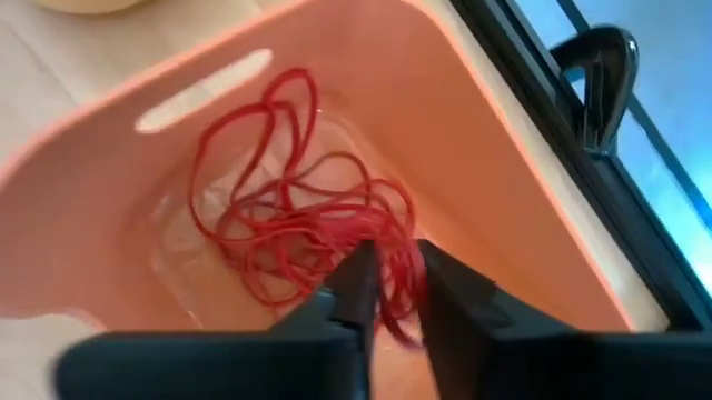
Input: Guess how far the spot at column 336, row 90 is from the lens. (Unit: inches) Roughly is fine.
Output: 6 in or so.
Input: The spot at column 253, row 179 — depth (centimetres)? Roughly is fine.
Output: 17 cm from the camera.
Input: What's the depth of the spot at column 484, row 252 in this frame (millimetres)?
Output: Close to 173 mm.
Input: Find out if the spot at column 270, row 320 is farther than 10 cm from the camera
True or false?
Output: true
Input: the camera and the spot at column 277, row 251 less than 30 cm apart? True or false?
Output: true
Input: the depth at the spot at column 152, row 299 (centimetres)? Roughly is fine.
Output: 15 cm or so.
